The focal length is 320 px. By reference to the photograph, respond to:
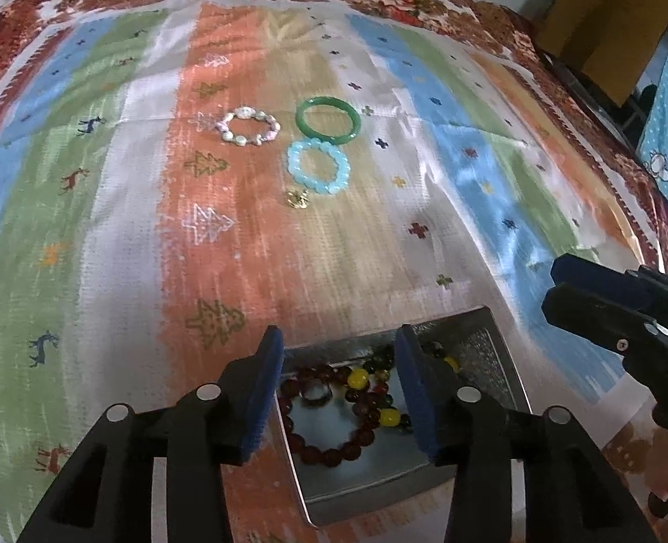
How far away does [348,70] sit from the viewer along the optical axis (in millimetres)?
397

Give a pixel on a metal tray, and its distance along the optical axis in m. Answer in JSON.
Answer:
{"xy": [487, 344], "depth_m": 0.181}

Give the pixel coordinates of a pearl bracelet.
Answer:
[250, 125]

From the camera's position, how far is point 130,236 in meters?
0.212

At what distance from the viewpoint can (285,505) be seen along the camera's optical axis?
0.158 m

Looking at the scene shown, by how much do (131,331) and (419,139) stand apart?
366mm

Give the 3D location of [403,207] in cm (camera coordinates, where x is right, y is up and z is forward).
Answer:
(6.8, 6.3, 30.3)

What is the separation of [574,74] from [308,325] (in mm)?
1360

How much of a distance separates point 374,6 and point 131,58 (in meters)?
0.612

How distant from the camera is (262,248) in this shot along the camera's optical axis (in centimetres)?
24.4

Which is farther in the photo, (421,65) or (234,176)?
(421,65)

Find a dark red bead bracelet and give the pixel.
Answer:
(332,453)

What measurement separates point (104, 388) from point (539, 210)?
0.522 meters

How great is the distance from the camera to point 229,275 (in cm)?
22.7

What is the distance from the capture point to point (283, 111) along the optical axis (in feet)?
1.062

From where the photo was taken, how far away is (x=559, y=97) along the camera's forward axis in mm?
717

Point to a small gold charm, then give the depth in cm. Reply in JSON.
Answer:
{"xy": [297, 198], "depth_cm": 27.4}

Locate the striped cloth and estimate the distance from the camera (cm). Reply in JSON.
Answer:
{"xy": [74, 225], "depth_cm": 20.0}

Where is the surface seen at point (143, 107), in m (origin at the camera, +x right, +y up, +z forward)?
(-0.218, 0.183, 0.276)

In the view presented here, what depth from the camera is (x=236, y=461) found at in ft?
0.206

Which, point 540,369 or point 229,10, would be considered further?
point 229,10

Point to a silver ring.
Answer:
[314,393]

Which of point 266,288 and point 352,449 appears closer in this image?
point 352,449
